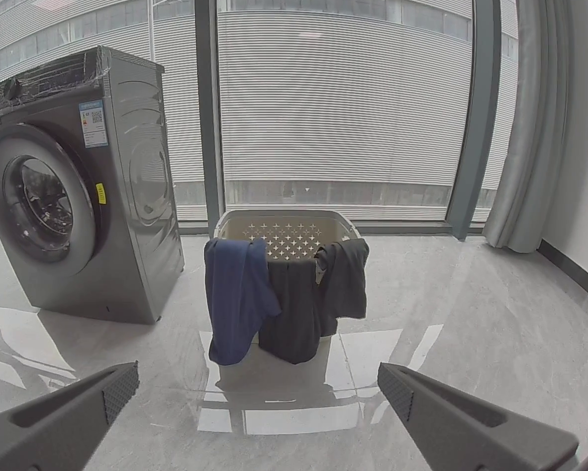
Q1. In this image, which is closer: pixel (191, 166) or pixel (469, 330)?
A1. pixel (469, 330)

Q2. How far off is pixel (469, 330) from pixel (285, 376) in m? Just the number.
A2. 0.711

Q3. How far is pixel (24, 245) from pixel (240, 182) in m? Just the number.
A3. 1.058

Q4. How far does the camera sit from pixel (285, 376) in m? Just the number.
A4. 0.675

